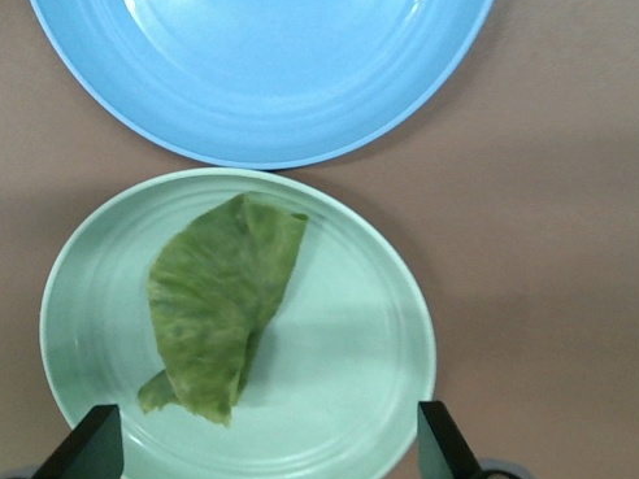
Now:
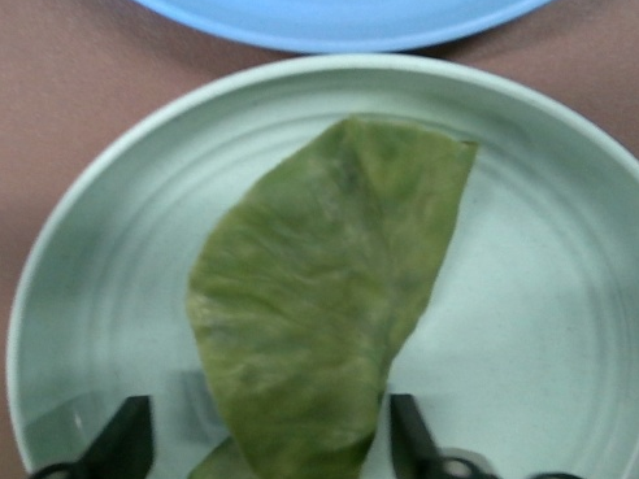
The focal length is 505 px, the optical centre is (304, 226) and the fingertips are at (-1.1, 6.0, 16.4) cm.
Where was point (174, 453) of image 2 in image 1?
[132, 373]
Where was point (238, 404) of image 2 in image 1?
[169, 345]
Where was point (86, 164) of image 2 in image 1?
[100, 202]
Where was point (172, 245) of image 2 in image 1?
[142, 250]
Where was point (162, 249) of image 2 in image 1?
[137, 252]
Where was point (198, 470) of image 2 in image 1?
[145, 386]
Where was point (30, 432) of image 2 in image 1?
[49, 349]
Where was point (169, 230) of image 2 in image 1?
[141, 241]
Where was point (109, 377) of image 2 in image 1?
[99, 322]
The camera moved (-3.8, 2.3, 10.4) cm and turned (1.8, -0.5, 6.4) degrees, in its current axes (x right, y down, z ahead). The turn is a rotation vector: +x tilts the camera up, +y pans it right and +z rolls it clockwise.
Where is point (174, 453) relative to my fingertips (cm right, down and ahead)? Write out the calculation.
Same point in image 1: (132, 373)
Lens distortion: small
With the camera's turn undone = (132, 373) rotated by (-1.8, 0.5, -6.4) degrees = (154, 408)
Parallax in y = 408 - 453 = -45 px
Pixels from centre = 408 - 226 = 182 px
Depth = (focal length * move down - pixels from centre * move ahead) / parallax = (505 * 2.3 - 182 * 10.4) / (-45) = (1161.5 - 1892.8) / (-45) = -731.3 / (-45) = 16.3 cm
Right of the camera = (x - centre x) * depth / focal length = (174 - 304) * 16.3 / 505 = -4.2 cm
Down from the camera = (y - centre y) * depth / focal length = (453 - 226) * 16.3 / 505 = 7.3 cm
From the fingertips = (right, down, depth) - fingertips = (-4.2, 7.3, 16.3) - (-1.1, 6.0, 16.4) = (-3.1, 1.3, -0.1) cm
If I closed now, would that point be between the fingertips? maybe
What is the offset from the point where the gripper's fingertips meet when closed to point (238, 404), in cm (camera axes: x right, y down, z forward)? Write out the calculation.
Same point in image 1: (169, 345)
Lens distortion: small
With the camera's turn undone = (169, 345) rotated by (-1.8, 0.5, -6.4) degrees = (188, 376)
Parallax in x = 188 - 238 = -50 px
Pixels from centre = 188 - 304 = -116 px
Depth = (focal length * move right - pixels from centre * move ahead) / parallax = (505 * (-3.8) - (-116) * 10.4) / (-50) = (-1919 - (-1206.4)) / (-50) = -712.6 / (-50) = 14.3 cm
Right of the camera = (x - centre x) * depth / focal length = (238 - 304) * 14.3 / 505 = -1.9 cm
Down from the camera = (y - centre y) * depth / focal length = (404 - 226) * 14.3 / 505 = 5.0 cm
From the fingertips = (right, down, depth) - fingertips = (-1.9, 5.0, 14.3) - (-1.1, 6.0, 16.4) = (-0.8, -1.0, -2.1) cm
If I closed now, would that point be between the fingertips? maybe
